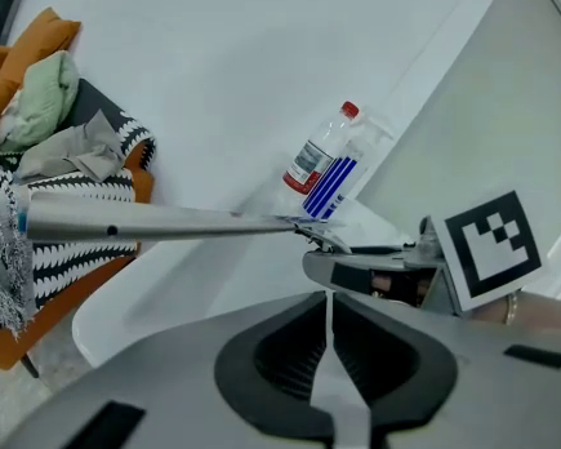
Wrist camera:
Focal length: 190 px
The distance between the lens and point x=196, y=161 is 0.58 m.
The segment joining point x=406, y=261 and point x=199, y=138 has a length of 0.61 m.
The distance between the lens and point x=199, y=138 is 0.55 m.
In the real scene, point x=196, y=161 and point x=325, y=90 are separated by 0.43 m, point to point.
